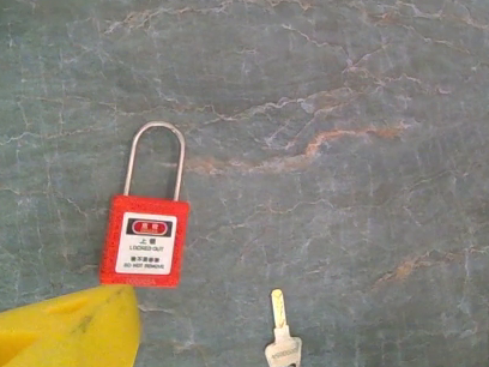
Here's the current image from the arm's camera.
Imagine wiping the image blank with a sideways stroke beginning at the left border. Does the red padlock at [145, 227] vanish ahead of the centre point?
Yes.
Camera's-eye view: which sideways move, left or right, would risk hitting the red padlock?
Left.
